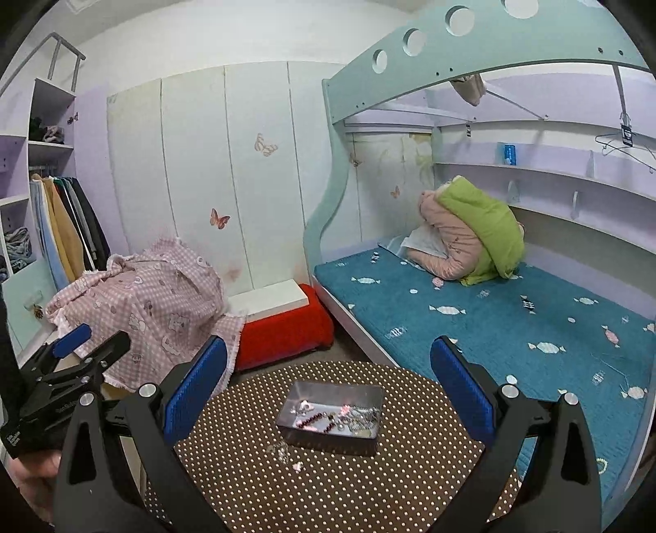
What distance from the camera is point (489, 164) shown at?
1257 mm

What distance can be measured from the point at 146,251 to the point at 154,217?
0.285m

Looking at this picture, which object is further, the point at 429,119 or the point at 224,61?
the point at 429,119

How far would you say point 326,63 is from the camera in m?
1.273

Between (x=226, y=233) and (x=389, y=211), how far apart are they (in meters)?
1.135

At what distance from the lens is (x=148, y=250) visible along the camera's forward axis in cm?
107.8

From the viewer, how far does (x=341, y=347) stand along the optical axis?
153.9cm

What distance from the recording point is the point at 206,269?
1173 millimetres

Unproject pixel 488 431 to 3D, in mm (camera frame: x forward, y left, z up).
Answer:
(54, -49, -50)

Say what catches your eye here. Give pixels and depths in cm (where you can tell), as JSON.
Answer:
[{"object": "pink charm", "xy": [297, 466], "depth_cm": 28.0}, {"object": "dark red bead bracelet", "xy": [313, 420]}, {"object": "teal mattress", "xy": [492, 312], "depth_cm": 95.6}, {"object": "brown polka-dot cloth", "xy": [369, 484]}]

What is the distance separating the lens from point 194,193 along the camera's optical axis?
1277mm

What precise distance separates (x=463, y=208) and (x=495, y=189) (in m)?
0.465

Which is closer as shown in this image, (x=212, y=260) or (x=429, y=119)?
(x=212, y=260)

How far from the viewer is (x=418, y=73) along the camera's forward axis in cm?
66.0

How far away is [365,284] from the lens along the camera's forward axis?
1.380 meters

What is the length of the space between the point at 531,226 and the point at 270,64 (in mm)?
1909

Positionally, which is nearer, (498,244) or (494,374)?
(494,374)

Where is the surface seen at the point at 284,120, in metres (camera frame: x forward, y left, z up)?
(1.328, 0.259, 0.883)
